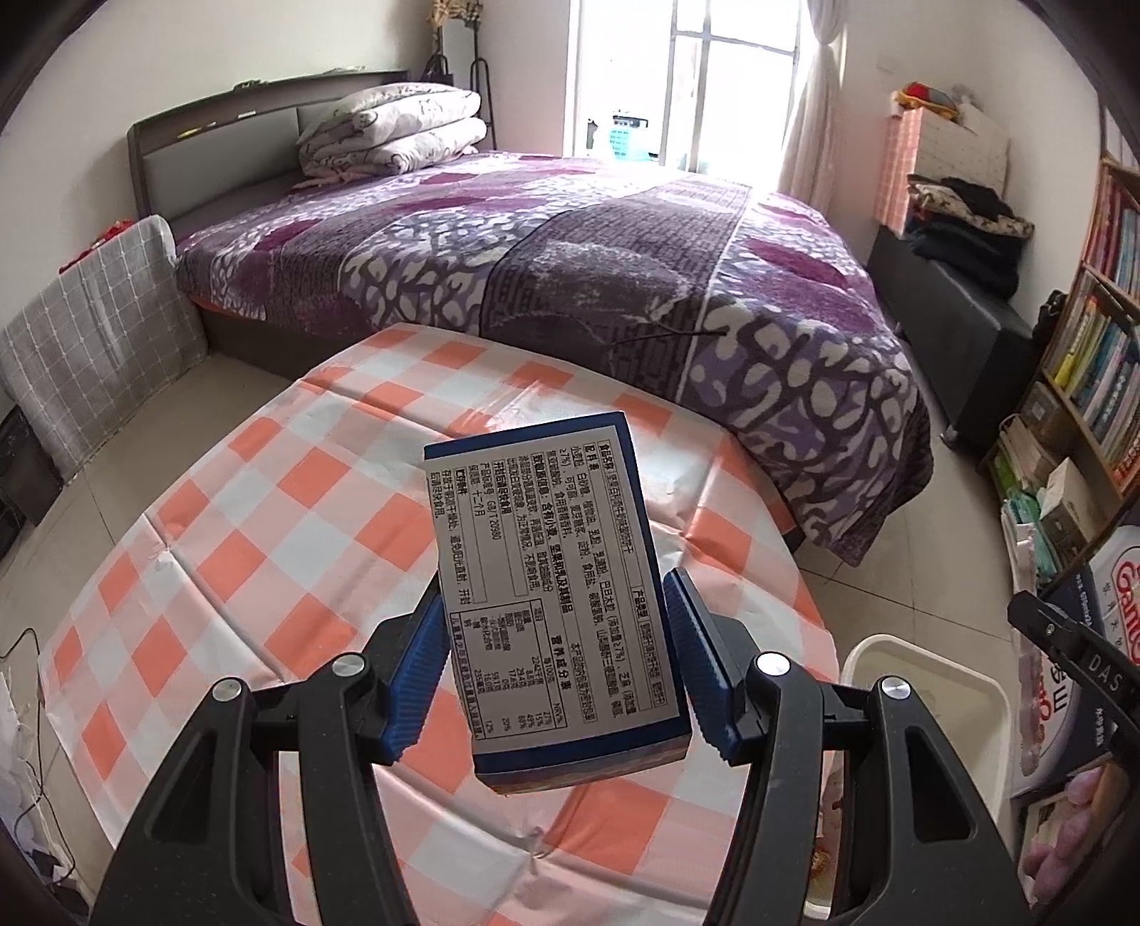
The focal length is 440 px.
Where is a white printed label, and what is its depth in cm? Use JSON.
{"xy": [560, 654], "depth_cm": 9.6}
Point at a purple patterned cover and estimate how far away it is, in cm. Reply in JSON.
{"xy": [722, 297], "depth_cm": 44.1}
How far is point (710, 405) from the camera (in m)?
0.453
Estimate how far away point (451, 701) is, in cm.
23.7
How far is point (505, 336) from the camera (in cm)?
52.4
